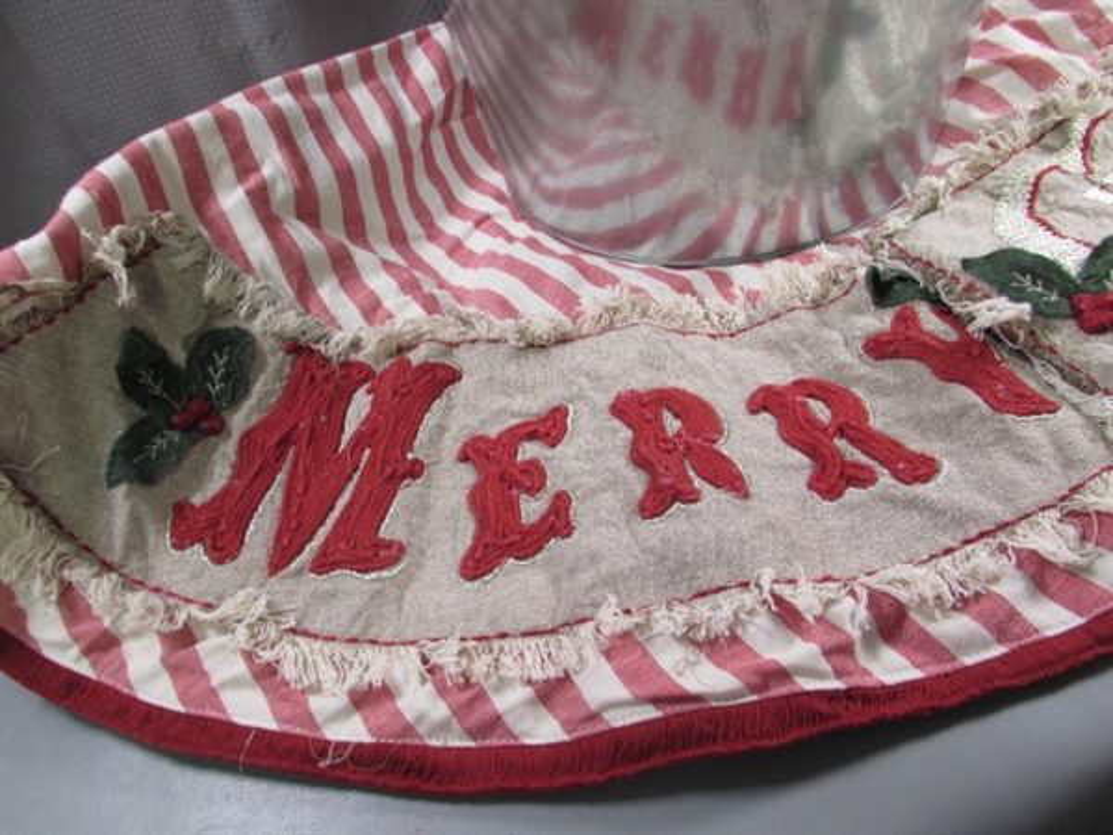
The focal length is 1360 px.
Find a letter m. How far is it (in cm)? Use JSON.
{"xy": [323, 464], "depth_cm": 61.8}
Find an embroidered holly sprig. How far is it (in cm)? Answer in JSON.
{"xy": [175, 399], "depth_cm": 62.4}
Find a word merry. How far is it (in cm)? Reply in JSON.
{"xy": [512, 477], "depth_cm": 60.3}
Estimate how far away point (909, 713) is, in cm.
53.1
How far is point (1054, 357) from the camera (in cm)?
59.6
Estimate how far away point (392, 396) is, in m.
0.64
